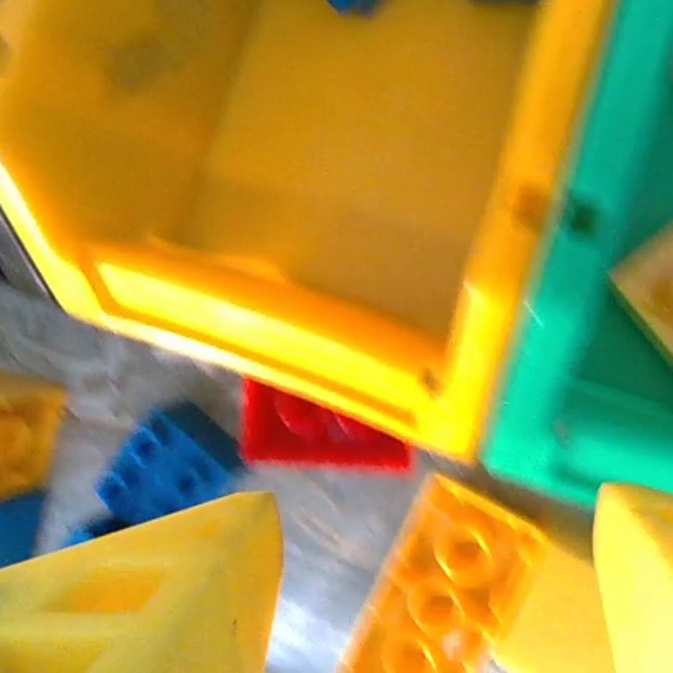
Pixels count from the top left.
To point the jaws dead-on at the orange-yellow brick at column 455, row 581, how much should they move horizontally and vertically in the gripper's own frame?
0.005m right, 0.072m down
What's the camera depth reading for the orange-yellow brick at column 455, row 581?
around 0.168m
